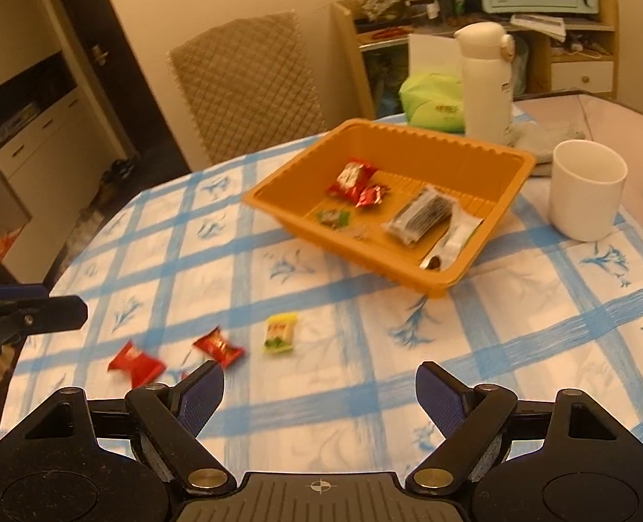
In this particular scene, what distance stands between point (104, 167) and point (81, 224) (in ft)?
2.25

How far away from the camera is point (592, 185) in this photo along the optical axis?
0.934 ft

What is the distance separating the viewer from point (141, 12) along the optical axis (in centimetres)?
106.6

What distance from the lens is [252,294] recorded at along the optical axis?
1.359 feet

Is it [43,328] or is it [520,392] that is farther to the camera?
[520,392]

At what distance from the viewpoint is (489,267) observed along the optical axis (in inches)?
13.94

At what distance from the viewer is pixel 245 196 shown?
44.0cm

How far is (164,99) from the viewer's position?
131.9 centimetres

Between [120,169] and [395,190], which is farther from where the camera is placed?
[120,169]

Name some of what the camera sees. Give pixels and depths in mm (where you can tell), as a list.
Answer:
- yellow-green candy (279, 333): 355 mm
- orange tray (357, 254)

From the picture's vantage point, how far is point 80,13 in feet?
7.09

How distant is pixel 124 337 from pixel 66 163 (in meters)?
2.54

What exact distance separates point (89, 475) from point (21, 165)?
2.60 meters

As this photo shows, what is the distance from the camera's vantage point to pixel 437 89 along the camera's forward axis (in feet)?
1.73

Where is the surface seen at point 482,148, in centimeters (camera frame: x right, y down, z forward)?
(18.1, -12.8, 39.5)

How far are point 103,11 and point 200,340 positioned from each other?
3206 mm

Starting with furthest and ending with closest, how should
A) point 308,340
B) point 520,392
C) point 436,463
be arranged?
point 308,340 > point 520,392 > point 436,463

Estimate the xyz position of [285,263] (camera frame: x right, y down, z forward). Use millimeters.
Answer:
(-41, 3, 439)
